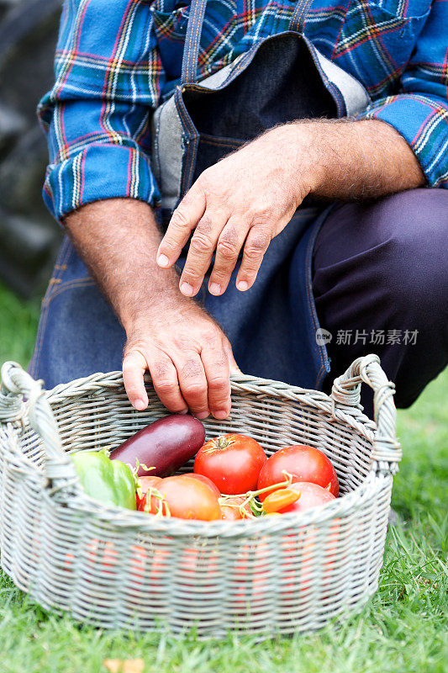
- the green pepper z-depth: 1.027 m
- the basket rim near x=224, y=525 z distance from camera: 0.932 m
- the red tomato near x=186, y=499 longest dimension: 0.076 m
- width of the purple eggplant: 0.063 m
